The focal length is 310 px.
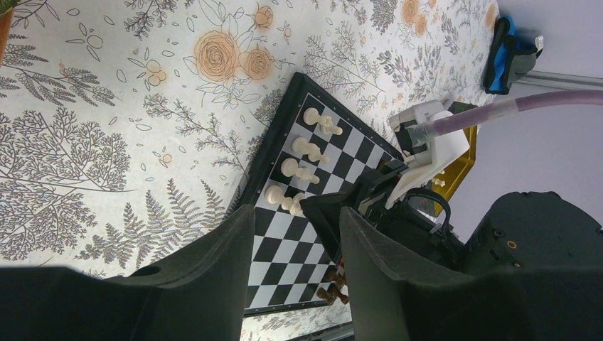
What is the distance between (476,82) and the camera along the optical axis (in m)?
0.651

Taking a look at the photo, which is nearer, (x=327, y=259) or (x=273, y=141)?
(x=273, y=141)

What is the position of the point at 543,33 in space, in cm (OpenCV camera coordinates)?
(49.6, -29.1, 62.3)

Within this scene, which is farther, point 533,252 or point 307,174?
point 307,174

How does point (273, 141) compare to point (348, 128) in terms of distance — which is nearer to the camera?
point (273, 141)

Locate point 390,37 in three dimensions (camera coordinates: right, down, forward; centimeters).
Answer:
(11.3, -17.7, 39.2)

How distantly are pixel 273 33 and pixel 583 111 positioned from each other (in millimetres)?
797

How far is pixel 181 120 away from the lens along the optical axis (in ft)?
0.808

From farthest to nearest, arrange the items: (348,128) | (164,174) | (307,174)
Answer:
(348,128)
(307,174)
(164,174)

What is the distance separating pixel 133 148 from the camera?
229 mm

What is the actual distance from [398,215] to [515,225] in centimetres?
8.8

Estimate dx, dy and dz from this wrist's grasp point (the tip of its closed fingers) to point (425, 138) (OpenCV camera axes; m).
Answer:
(0.079, -0.041, 0.043)

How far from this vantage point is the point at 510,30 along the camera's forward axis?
1.994 feet

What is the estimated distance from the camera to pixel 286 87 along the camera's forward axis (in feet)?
1.009

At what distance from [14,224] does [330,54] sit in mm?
303

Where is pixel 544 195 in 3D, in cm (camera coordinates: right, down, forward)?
(13.2, 1.2, 16.6)

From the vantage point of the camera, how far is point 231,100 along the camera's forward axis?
0.887 ft

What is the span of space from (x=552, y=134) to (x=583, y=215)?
738 mm

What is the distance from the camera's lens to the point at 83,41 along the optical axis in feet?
0.612

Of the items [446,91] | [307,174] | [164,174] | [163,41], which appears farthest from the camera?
[446,91]

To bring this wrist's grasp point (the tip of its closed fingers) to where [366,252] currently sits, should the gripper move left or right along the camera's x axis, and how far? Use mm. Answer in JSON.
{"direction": "right", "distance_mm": 21}

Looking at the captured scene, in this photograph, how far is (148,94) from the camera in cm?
22.2

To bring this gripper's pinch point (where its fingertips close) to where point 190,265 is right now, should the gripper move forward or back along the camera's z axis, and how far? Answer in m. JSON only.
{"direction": "back", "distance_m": 0.073}

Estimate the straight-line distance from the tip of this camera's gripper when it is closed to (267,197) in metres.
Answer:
0.169

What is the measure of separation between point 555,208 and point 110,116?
0.279m

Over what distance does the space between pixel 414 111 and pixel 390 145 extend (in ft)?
0.879

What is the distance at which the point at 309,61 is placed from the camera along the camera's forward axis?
1.035 ft
